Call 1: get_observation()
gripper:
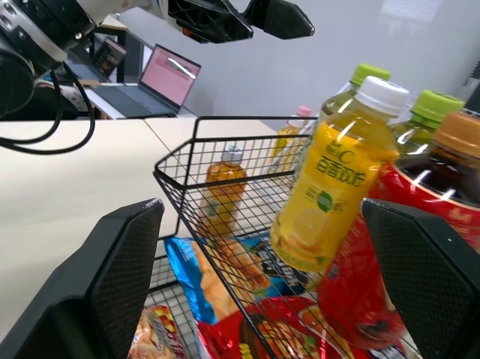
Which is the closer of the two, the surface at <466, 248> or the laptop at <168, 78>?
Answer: the surface at <466, 248>
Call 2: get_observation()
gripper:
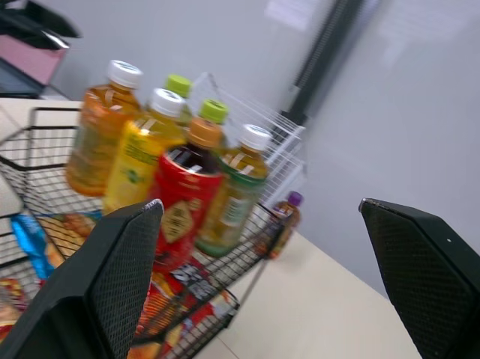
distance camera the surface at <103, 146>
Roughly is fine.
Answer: 30 centimetres
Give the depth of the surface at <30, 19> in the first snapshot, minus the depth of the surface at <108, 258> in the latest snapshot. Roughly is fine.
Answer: 18 centimetres
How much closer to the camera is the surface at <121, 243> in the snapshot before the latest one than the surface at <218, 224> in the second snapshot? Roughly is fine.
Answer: 26 centimetres
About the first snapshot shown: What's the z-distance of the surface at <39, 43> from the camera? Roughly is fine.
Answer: 25 centimetres
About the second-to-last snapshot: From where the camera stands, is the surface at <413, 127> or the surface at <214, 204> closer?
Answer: the surface at <413, 127>
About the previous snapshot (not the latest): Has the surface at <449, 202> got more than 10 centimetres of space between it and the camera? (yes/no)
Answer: yes
